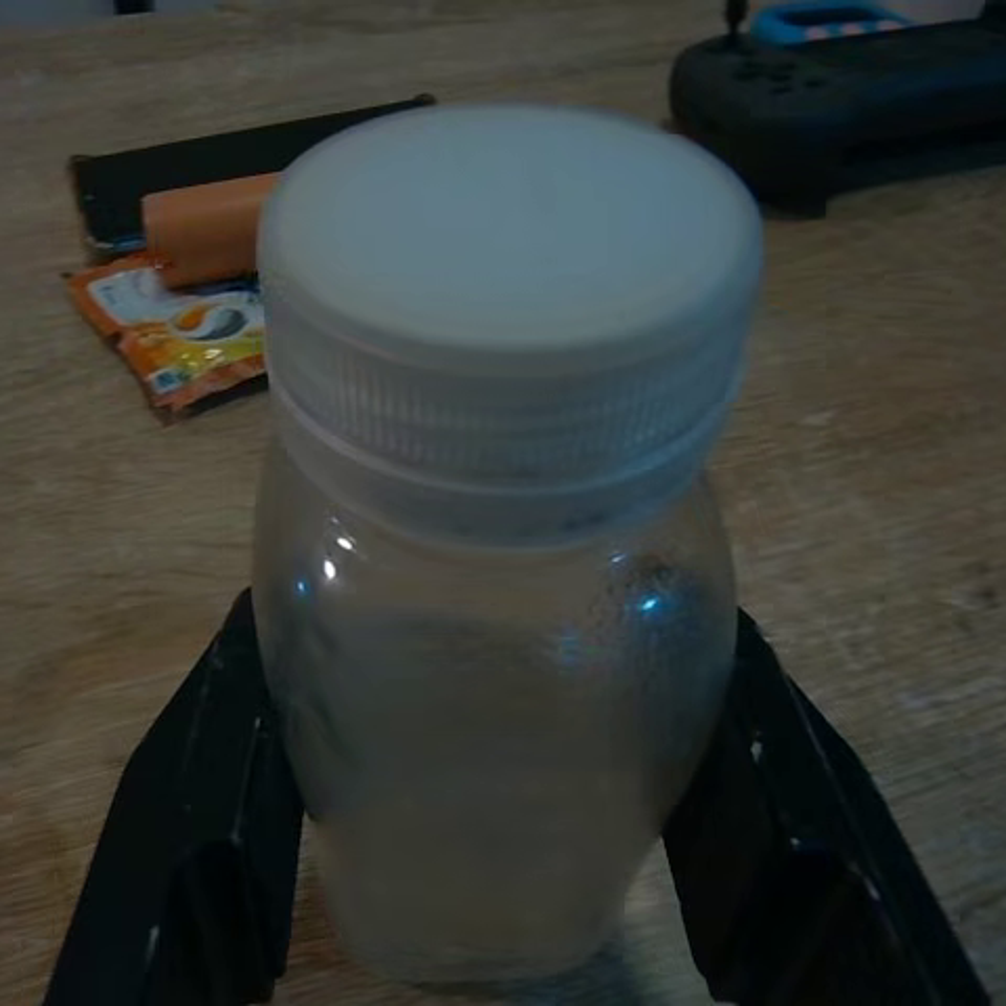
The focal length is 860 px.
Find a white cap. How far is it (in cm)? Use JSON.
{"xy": [514, 288], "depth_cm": 5.7}
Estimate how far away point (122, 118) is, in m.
0.390
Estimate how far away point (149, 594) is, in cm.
20.0
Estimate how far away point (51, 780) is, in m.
0.167
